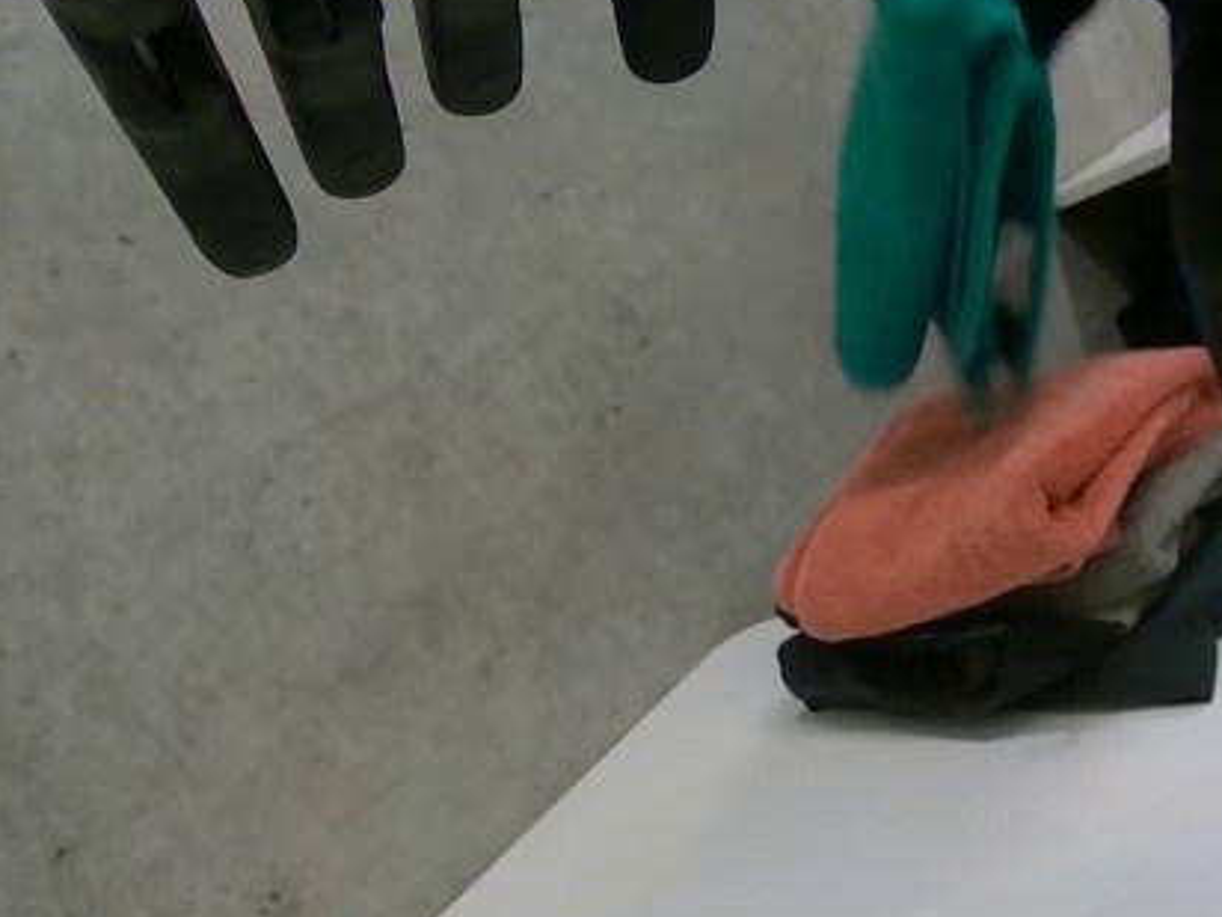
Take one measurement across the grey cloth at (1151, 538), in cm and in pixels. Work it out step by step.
True size ≈ 3.8 cm
Endpoints: (1122, 508), (1176, 563)
Apparent size = √((1176 - 1122)² + (563 - 508)²) = 77 px
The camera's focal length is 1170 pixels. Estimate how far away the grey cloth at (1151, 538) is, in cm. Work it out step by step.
Depth = focal length × true size / apparent size = 1170 × 3.8 / 77 = 57.7 cm
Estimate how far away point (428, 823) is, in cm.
73.8
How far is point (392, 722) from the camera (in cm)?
73.6
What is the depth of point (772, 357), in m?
1.108
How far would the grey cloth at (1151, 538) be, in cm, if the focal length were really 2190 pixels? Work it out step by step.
Depth = focal length × true size / apparent size = 2190 × 3.8 / 77 = 108.1 cm
